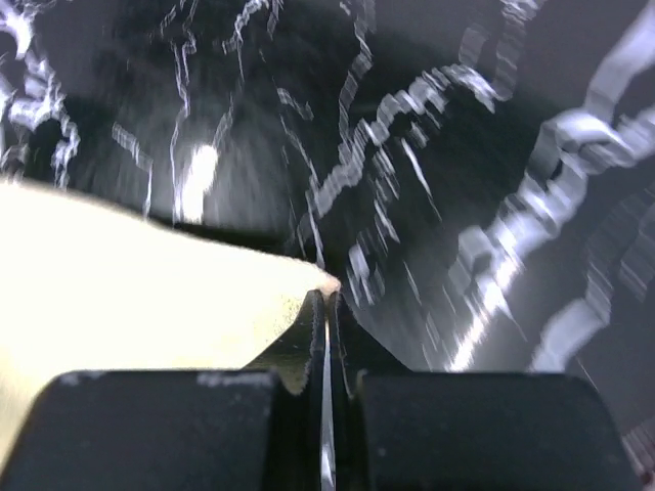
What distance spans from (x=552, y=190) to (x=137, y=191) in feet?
0.564

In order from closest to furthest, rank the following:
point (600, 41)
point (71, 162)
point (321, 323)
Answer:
1. point (321, 323)
2. point (600, 41)
3. point (71, 162)

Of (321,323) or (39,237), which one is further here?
(39,237)

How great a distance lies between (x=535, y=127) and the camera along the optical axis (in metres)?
0.153

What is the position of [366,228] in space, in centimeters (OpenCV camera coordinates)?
(1.5, -0.9, 16.8)

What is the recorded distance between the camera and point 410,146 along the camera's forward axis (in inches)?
6.24

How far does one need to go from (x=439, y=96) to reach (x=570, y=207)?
69 mm

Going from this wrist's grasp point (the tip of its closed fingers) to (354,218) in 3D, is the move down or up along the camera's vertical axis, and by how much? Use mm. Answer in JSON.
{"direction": "up", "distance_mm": 33}

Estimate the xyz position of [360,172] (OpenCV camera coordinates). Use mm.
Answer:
(12, -31, 163)

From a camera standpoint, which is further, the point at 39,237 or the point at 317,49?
the point at 39,237

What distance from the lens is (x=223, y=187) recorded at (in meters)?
0.168

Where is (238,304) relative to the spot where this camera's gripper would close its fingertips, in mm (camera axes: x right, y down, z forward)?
(-39, 4, 26)

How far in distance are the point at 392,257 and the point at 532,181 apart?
63mm

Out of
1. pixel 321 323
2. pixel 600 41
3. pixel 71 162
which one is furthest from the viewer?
pixel 71 162

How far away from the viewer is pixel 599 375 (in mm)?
179

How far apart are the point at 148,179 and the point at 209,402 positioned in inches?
6.24

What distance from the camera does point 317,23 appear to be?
14.9cm

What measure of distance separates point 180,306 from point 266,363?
109mm

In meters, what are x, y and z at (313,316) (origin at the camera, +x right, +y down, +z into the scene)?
(-0.005, 0.019, 0.117)

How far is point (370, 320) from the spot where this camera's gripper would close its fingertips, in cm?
3.8

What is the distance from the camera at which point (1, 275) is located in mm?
178

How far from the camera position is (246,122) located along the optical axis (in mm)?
160

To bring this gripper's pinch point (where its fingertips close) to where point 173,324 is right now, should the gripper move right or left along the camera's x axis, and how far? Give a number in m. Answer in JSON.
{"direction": "left", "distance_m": 0.070}

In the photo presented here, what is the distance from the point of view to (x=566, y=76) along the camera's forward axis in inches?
5.82

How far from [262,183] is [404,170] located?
5.9 cm

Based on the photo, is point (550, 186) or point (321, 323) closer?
point (321, 323)

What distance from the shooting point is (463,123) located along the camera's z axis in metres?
0.155
